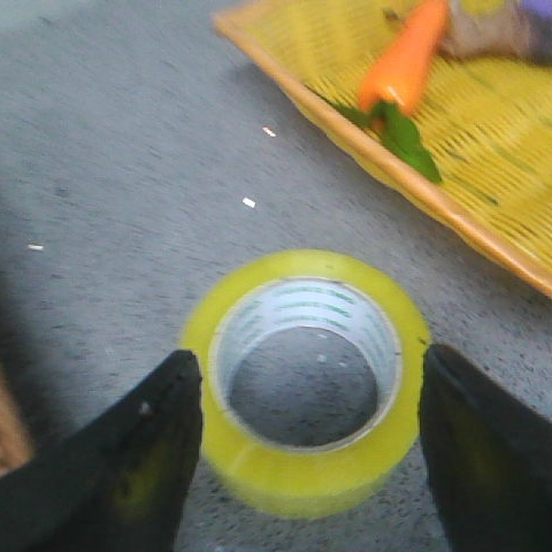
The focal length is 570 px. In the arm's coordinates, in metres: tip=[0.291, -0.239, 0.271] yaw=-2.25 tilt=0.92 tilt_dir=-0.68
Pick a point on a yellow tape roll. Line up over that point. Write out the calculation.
Yellow tape roll: pixel (304, 288)
Spot straight below the gripper: (291, 499)
Offset right in the image ≈ 0.003 m
Offset up in the image ≈ 0.094 m
Image right, in the arm's axes = (cos(yaw), sin(yaw)) = (cos(-2.25), sin(-2.25)) = (-0.628, -0.778)
Image up, in the arm's axes = (-sin(yaw), cos(yaw)) = (0.778, -0.628)
Move = offset right × image right + offset up × image up = 0.003 × (-0.628, -0.778) + 0.094 × (0.778, -0.628) = (0.071, -0.061) m
Target = tip + move = (0.291, -0.239) + (0.071, -0.061) = (0.362, -0.300) m
Length of the move = √(0.071² + (-0.061)²) = 0.094 m
Lined up before moving (within 0.02 m)? 0.094 ≥ 0.02, so no
